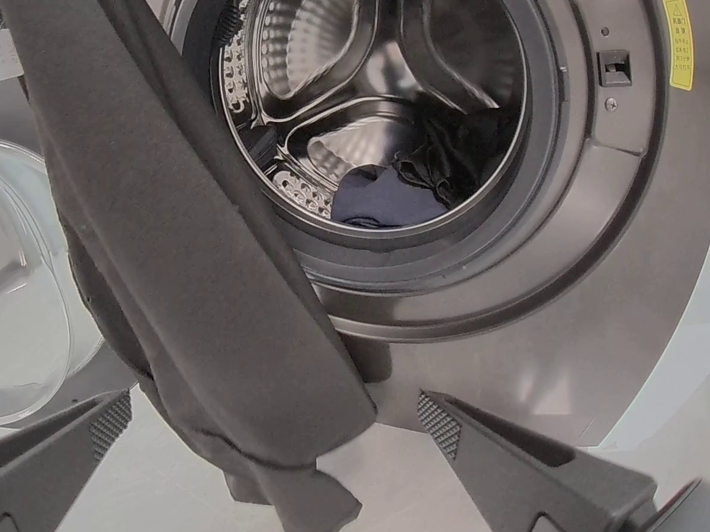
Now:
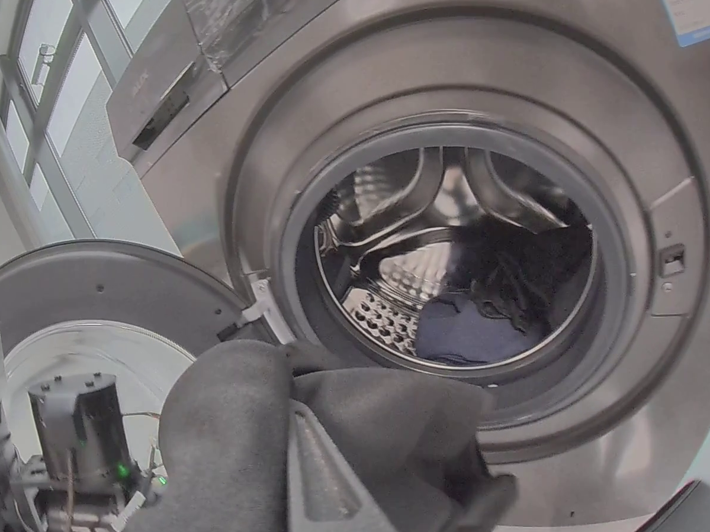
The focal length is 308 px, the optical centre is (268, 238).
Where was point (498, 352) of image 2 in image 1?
[416, 217]
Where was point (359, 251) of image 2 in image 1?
[286, 127]
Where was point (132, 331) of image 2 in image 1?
[10, 149]
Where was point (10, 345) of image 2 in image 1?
out of view
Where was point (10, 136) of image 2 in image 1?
out of view
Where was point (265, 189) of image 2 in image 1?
out of view
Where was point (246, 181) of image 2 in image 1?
out of view
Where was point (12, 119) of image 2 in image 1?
out of view
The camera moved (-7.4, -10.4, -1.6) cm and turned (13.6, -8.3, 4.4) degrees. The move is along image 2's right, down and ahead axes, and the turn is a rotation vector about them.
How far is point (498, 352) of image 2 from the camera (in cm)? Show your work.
In image 1: (416, 217)
Lens distortion: too large to triangulate
Estimated depth ≈ 30.5 cm
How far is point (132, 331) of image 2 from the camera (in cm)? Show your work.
In image 1: (10, 149)
Lens distortion: too large to triangulate
Estimated depth ≈ 30.0 cm
